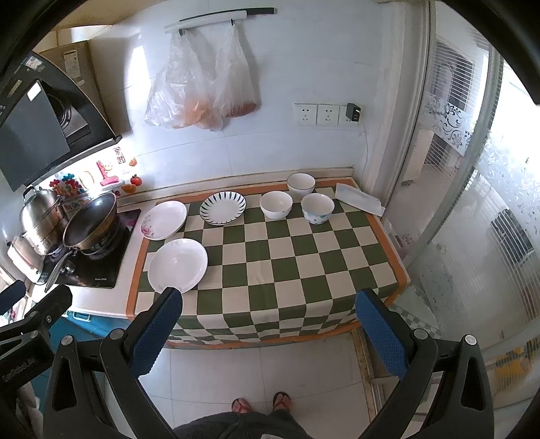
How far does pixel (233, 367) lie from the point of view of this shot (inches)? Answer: 41.6 in.
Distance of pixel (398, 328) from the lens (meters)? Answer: 0.070 m.
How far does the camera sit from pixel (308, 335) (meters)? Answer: 0.759 m.
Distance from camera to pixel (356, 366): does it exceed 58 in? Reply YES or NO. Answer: NO.
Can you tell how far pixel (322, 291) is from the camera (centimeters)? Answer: 57.0 cm.
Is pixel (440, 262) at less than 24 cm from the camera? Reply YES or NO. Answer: NO.
